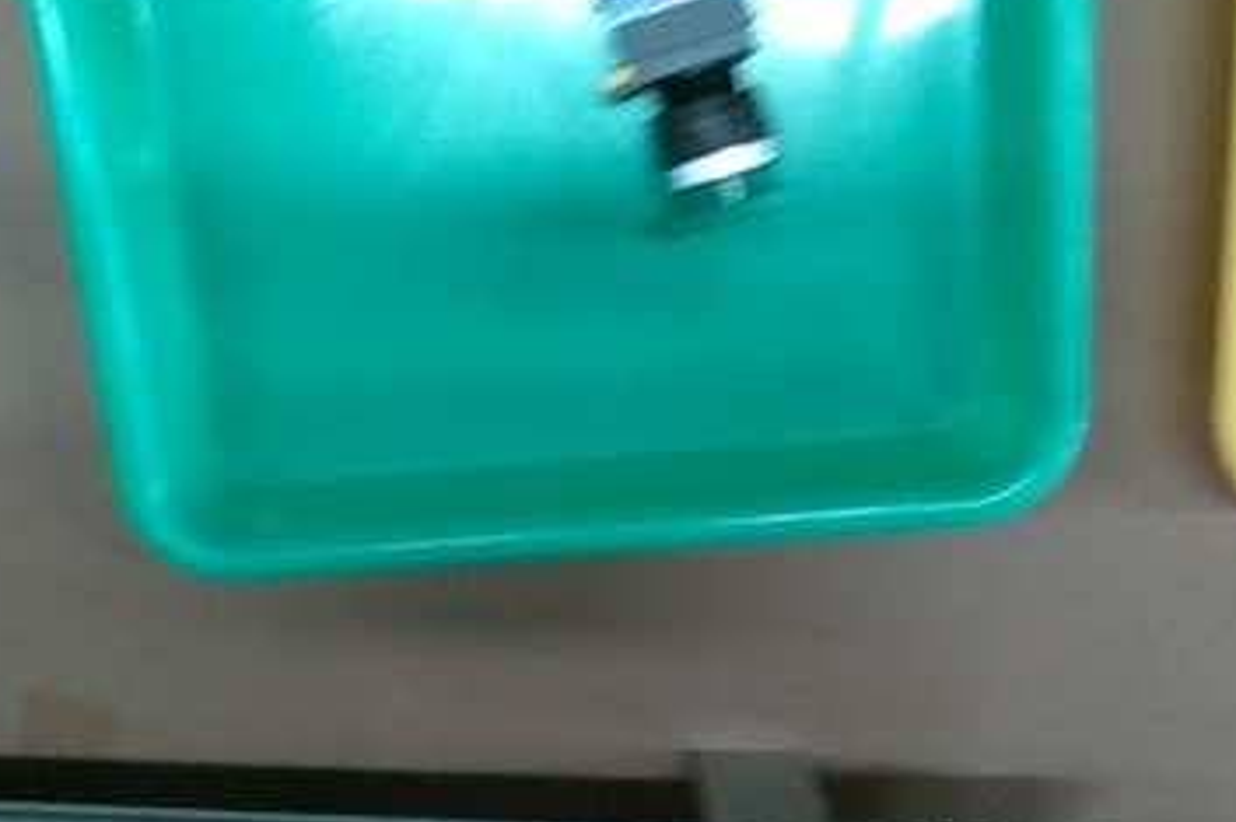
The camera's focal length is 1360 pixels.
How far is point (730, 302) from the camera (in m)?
0.36
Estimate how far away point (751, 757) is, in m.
0.40
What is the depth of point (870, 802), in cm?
40.6
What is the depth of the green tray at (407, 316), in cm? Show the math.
Real size ≈ 25.1 cm
Edges: (54, 122), (1087, 122)
Size in the image = 1087 - 54 = 1033 px
Depth = focal length · real size / size in the image = 1360 · 25.1 / 1033 = 33.0 cm
